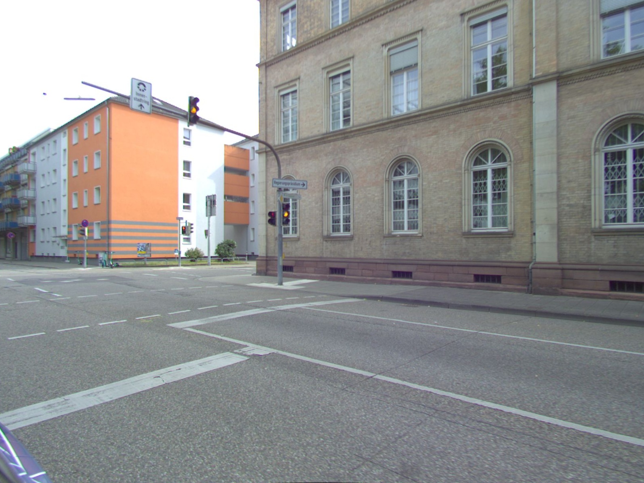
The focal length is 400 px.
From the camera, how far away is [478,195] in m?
13.1

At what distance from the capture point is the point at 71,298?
36.9 feet

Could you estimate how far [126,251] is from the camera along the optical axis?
31.0 meters

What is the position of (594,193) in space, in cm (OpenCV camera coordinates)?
(706, -121, 1038)

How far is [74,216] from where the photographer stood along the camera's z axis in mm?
35500

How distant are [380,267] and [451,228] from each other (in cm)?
303

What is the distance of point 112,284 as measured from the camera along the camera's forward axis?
51.8 feet

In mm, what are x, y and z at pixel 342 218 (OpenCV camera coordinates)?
(851, -909, 16579)

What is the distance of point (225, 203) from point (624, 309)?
116ft

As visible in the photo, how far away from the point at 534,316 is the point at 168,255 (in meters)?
30.4

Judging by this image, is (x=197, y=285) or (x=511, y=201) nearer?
(x=511, y=201)

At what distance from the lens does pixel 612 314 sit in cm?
802

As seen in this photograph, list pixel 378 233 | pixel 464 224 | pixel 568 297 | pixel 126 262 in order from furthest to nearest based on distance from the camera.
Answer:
pixel 126 262 > pixel 378 233 > pixel 464 224 > pixel 568 297

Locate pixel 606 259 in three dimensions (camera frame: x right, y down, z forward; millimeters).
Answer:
(7275, 442, 10236)

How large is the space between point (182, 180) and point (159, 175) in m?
2.03

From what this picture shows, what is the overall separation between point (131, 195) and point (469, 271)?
2737 centimetres

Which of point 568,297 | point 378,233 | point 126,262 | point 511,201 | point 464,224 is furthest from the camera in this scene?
point 126,262

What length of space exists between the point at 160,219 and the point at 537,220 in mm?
29252

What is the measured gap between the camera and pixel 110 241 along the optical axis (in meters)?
30.2

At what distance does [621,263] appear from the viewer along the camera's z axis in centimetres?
1002

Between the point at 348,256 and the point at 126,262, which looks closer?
the point at 348,256

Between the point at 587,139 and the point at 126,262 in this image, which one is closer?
the point at 587,139

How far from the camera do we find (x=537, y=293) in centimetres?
1111
